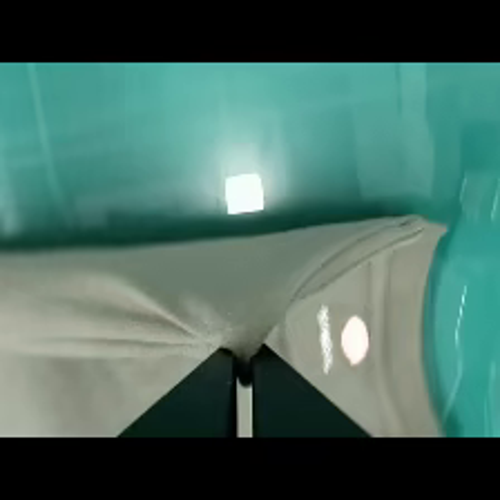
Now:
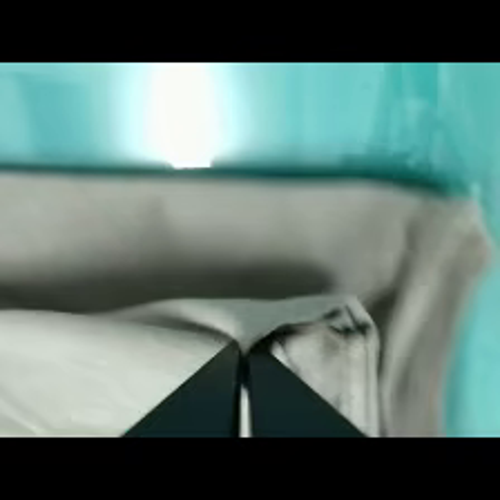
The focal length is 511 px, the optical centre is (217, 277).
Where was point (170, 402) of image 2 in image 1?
on the gripper
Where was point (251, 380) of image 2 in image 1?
on the gripper
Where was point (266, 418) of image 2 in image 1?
on the gripper
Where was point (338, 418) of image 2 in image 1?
on the gripper
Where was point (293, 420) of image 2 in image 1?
on the gripper
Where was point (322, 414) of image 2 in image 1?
on the gripper
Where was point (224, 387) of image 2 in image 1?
on the gripper
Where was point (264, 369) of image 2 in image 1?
on the gripper
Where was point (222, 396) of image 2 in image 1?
on the gripper
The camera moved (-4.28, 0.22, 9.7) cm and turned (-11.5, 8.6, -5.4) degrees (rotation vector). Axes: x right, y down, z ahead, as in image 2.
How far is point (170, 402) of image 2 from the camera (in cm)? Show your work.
Match in image 1: it moves with the camera, so can't triangulate
Estimated depth ≈ 11.9 cm
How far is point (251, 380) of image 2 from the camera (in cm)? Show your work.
Match in image 1: it moves with the camera, so can't triangulate
Estimated depth ≈ 14.4 cm
